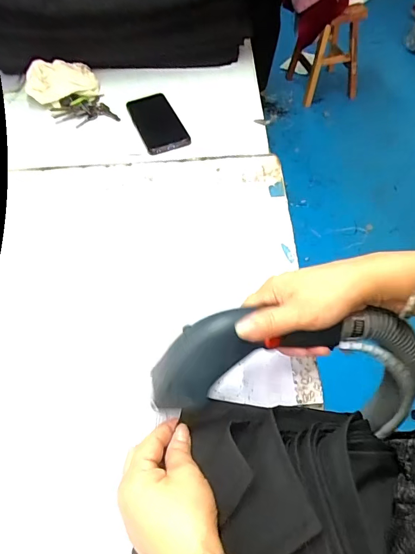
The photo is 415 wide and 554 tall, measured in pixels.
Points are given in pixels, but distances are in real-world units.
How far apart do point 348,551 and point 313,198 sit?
175.4 cm

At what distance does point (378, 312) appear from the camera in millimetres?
374

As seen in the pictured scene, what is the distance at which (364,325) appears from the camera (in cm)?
37.8

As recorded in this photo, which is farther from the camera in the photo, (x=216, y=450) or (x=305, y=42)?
(x=305, y=42)

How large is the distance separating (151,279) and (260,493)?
1.330 ft

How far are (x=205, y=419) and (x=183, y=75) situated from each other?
2.435 ft

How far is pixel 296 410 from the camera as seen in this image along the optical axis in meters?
0.384

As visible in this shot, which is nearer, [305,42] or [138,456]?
[138,456]

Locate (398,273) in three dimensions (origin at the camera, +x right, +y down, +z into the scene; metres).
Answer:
(0.161, -0.003, 0.329)

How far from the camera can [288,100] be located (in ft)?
7.821

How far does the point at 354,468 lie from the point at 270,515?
0.086m

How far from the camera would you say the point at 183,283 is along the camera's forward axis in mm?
654

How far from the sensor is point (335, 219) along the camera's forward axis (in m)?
1.854

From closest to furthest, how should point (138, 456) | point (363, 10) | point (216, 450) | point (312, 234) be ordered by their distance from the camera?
point (138, 456) < point (216, 450) < point (312, 234) < point (363, 10)

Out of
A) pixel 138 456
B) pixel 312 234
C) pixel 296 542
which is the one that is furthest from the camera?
pixel 312 234

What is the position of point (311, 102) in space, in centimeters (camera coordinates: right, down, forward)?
(65.5, -109.6, 246.8)

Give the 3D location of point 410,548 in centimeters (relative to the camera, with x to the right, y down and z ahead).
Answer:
(13.1, 17.4, 25.2)

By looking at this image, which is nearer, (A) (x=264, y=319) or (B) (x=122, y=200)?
(A) (x=264, y=319)

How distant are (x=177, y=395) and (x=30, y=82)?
0.714 meters

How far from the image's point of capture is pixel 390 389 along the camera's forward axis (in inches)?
16.65

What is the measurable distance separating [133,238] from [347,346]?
0.385 m

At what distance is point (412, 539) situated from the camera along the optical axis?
25.5cm

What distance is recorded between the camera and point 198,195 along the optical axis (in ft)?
2.026
